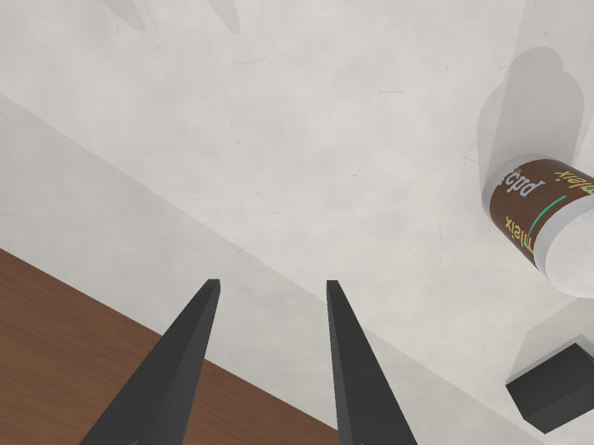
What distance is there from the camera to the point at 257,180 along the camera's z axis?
28.5 centimetres

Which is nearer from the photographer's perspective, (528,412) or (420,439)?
(528,412)

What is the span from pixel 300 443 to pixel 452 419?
294mm

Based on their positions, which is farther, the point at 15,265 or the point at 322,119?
the point at 15,265

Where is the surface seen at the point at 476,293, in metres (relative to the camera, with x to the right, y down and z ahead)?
(0.159, 0.063, 0.324)

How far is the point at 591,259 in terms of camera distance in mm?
186

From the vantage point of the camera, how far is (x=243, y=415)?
569 mm

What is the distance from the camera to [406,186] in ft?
0.93

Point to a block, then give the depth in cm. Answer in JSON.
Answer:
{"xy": [556, 389], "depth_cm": 33.4}

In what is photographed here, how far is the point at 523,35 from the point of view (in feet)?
0.76

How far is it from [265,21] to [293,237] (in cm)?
16.0

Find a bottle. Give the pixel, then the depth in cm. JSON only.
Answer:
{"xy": [546, 217], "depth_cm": 20.9}

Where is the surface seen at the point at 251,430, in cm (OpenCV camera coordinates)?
(-7.0, 31.9, 55.8)

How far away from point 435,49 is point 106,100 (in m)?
0.23

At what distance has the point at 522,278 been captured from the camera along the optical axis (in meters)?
0.32

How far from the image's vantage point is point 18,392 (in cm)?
41.0

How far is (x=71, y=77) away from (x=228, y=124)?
113mm

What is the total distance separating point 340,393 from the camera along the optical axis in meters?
0.10

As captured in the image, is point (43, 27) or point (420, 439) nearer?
point (43, 27)
